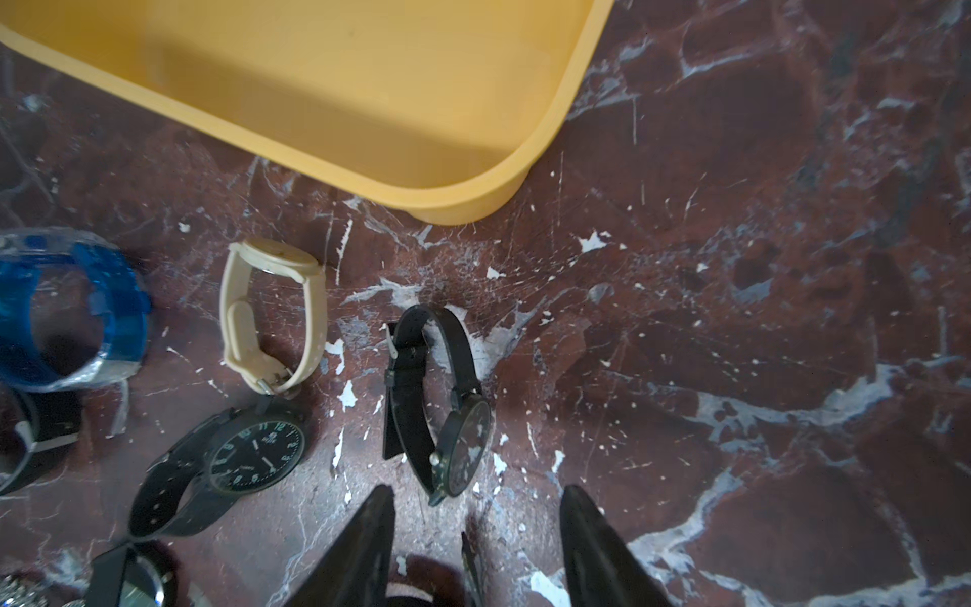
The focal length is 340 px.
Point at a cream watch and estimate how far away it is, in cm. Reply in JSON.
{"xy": [261, 254], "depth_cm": 14.7}
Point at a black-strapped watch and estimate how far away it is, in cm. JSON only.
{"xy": [443, 464], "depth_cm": 13.0}
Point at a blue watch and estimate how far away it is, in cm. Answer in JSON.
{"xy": [116, 359], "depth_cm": 17.4}
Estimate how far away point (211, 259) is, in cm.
18.7
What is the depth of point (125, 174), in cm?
19.4
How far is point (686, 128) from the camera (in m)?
0.166
